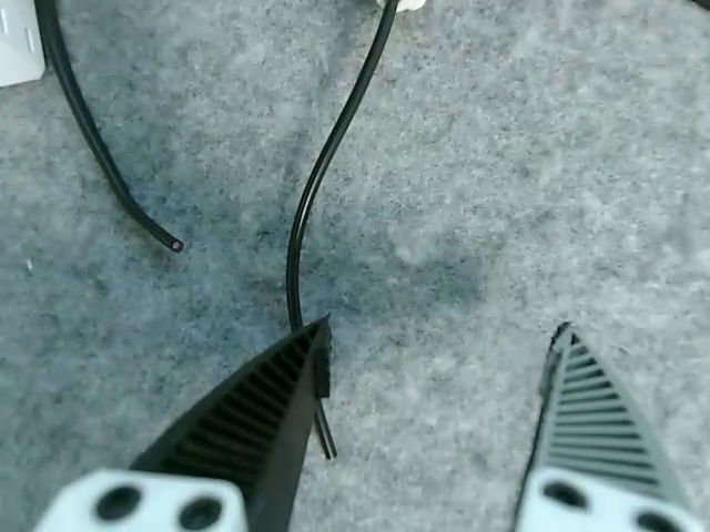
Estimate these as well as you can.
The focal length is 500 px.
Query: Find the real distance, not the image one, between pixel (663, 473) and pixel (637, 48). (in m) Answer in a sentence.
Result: Taking depth into account, pixel (663, 473) and pixel (637, 48) are 0.152 metres apart.
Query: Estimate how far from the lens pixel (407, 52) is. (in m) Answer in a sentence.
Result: The camera sees pixel (407, 52) at a depth of 0.206 metres.
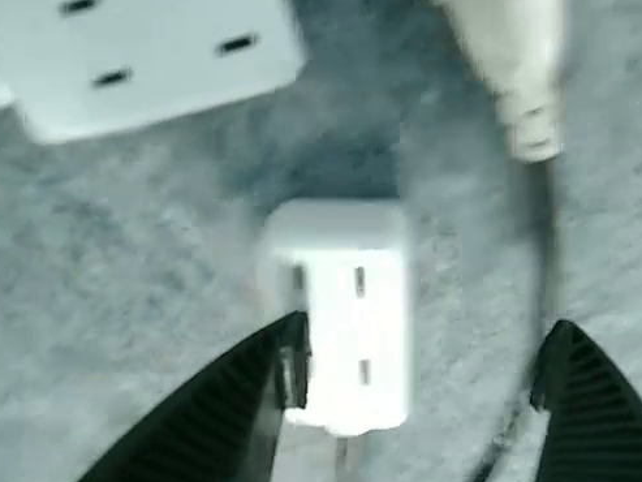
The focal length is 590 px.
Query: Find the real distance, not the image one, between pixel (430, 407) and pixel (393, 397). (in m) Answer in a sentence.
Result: Taking depth into account, pixel (430, 407) and pixel (393, 397) are 0.030 metres apart.
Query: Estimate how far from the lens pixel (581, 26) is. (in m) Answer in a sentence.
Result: The camera sees pixel (581, 26) at a depth of 0.112 metres.
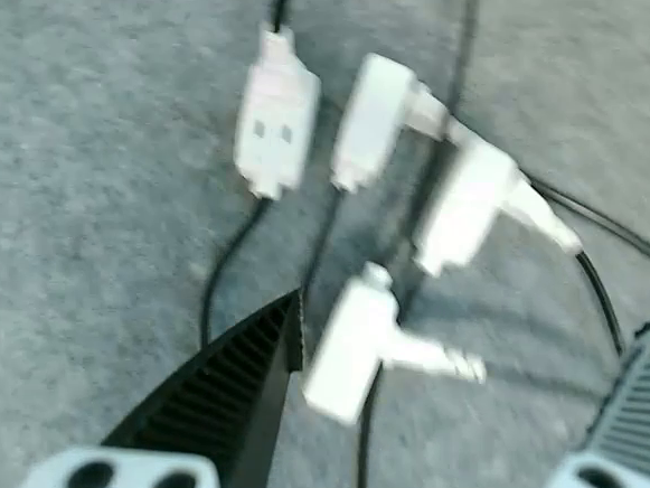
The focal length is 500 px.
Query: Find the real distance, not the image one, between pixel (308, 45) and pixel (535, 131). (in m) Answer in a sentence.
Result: Taking depth into account, pixel (308, 45) and pixel (535, 131) are 0.131 metres apart.
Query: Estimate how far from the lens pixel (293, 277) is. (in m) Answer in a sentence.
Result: The camera sees pixel (293, 277) at a depth of 0.258 metres.
